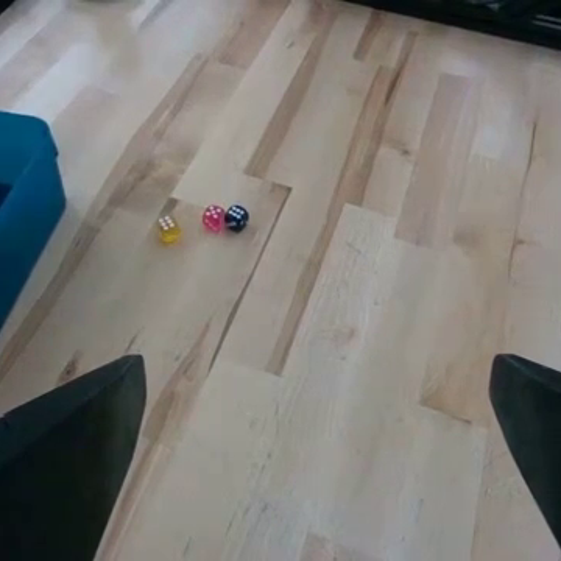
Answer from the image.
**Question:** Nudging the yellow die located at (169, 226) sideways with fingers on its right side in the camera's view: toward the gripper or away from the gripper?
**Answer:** Away from the gripper

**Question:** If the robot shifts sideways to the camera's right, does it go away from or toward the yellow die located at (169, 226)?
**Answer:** Away from

